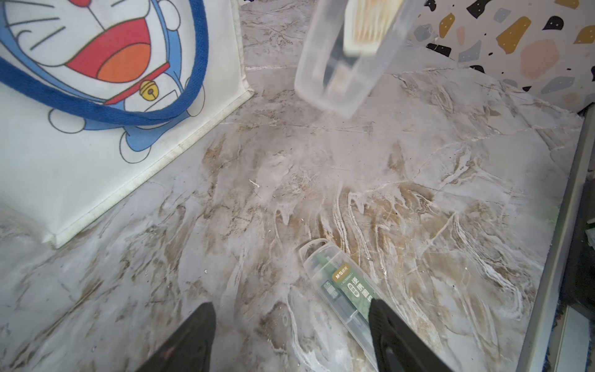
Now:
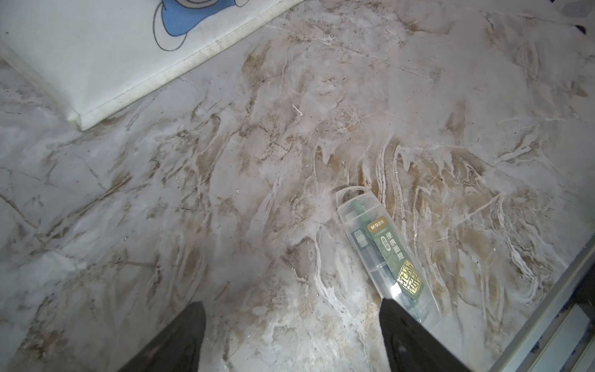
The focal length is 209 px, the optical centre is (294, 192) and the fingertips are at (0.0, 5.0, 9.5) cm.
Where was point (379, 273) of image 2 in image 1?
[355, 323]
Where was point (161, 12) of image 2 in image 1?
[125, 138]
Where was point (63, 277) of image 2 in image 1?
out of view
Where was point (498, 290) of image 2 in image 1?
[484, 310]
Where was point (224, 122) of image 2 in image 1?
[189, 209]
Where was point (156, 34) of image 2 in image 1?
[123, 154]
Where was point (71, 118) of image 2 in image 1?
[46, 240]
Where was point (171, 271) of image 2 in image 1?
out of view
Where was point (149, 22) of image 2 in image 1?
[116, 147]
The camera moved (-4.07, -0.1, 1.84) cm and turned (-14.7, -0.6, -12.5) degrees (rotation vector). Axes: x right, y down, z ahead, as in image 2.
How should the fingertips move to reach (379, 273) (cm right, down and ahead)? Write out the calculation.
Match in image 1: (355, 323)
Lens distortion: small
Without the rotation = (355, 323) rotated by (14.7, 0.6, 12.5) degrees = (329, 267)
Shift in x = 329 − 379 = -50 px
Pixels from centre = 329 − 294 = 35 px
Depth = (focal length × move right − pixels from centre × move ahead) ÷ shift = (209 × (-4.07) − 35 × 1.84) ÷ (-50) = (-850.63 − 64.4) ÷ (-50) = -915.03 ÷ (-50) = 18.3 cm
Right of the camera ≈ 7.5 cm
Down from the camera ≈ 6.6 cm
Offset = (right, down, depth) − fingertips = (7.5, 6.6, 18.3) − (0.0, 5.0, 9.5) = (7.5, 1.6, 8.8) cm
Between the fingers? no
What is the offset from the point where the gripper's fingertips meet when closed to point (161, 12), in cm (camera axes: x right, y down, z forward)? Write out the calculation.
Match in image 1: (125, 138)
Lens distortion: small
Without the rotation = (125, 138) rotated by (14.7, 0.6, 12.5) degrees = (130, 35)
Shift in x = 130 − 161 = -31 px
Pixels from centre = 130 − 294 = -164 px
Depth = (focal length × move right − pixels from centre × move ahead) ÷ shift = (209 × (-4.07) − (-164) × 1.84) ÷ (-31) = (-850.63 − (-301.76)) ÷ (-31) = -548.87 ÷ (-31) = 17.7 cm
Right of the camera ≈ -11.2 cm
Down from the camera ≈ -14.3 cm
Offset = (right, down, depth) − fingertips = (-11.2, -14.3, 17.7) − (0.0, 5.0, 9.5) = (-11.2, -19.3, 8.2) cm
Between the fingers? no
